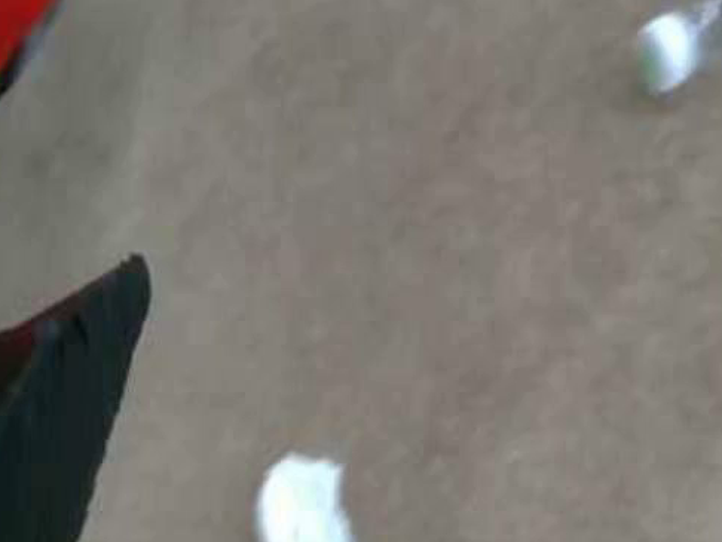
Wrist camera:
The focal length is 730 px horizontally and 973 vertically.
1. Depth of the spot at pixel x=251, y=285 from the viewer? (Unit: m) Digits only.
0.399
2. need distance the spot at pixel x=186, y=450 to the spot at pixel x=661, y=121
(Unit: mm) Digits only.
301
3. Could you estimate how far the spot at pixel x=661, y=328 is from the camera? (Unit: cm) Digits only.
37.5
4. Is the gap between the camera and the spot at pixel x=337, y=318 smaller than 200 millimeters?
no
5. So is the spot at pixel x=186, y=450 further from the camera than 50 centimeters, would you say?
no
